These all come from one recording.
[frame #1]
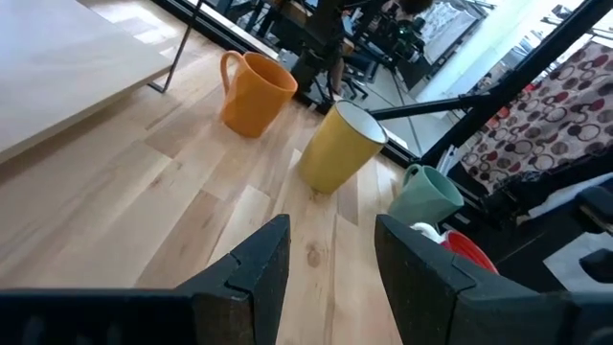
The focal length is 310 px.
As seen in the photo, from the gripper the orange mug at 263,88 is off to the left.
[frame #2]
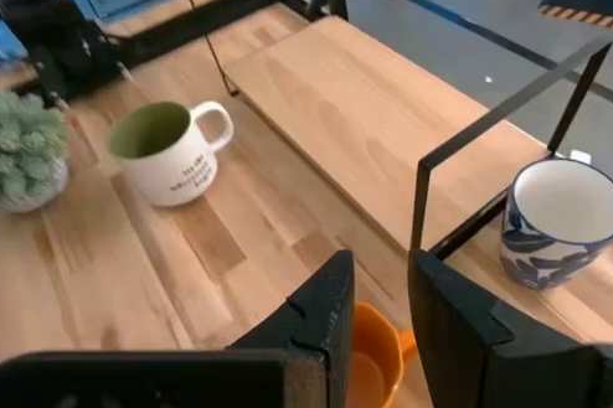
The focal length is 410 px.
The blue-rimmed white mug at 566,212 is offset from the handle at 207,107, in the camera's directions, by 0.338 m to the right, 0.119 m down and 0.164 m back.
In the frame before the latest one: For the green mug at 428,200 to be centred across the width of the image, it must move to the left.
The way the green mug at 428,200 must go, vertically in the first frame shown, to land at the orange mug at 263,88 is up.
